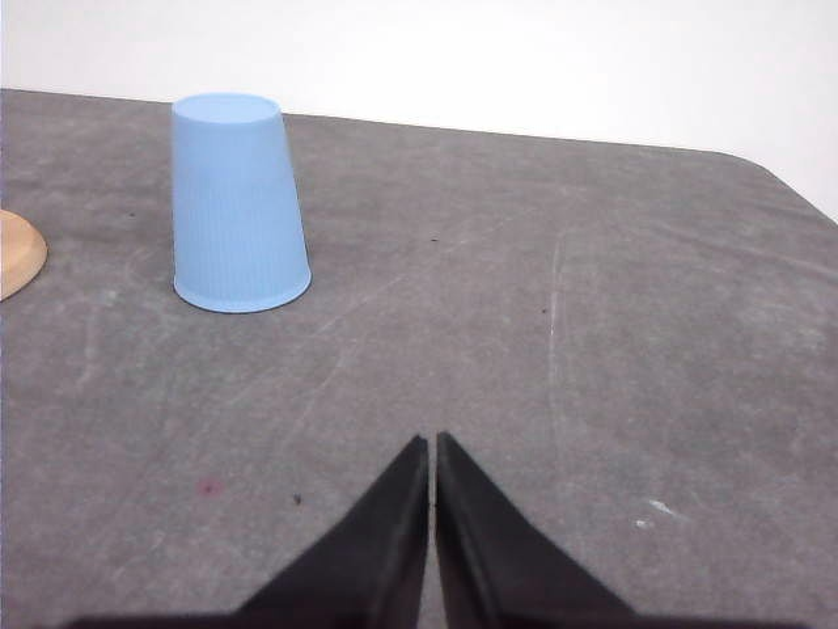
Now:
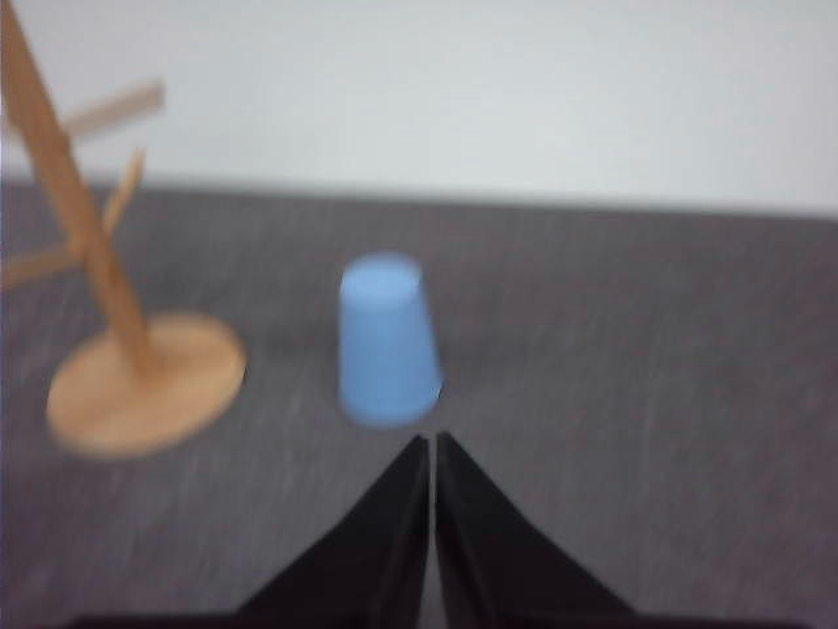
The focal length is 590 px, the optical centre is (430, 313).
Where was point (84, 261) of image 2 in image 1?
out of view
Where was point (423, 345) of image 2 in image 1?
[285, 205]
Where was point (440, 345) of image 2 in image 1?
[311, 242]
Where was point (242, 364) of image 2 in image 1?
[40, 253]
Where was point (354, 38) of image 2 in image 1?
out of view
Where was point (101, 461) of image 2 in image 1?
out of view
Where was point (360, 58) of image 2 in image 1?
out of view
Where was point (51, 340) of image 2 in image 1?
out of view
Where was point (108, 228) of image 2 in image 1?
out of view
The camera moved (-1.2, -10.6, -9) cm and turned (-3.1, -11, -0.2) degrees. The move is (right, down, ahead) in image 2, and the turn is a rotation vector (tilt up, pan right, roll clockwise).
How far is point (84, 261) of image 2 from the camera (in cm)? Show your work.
Same point in image 1: out of view, so can't triangulate
Depth by eye ≈ 39.3 cm
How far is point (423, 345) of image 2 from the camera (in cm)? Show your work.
Same point in image 1: (285, 205)
Lens distortion: small
Without the rotation = (285, 205) rotated by (3.1, 11, 0.2) degrees = (401, 175)
Parallax in y = 175 − 345 = -170 px
Pixels from centre = 175 − 313 = -138 px
Depth = (focal length × move down − pixels from centre × move ahead) ÷ parallax = (590 × (-10.6) − (-138) × (-9)) ÷ (-170) = (-6254 − 1242) ÷ (-170) = -7496 ÷ (-170) = 44.1 cm
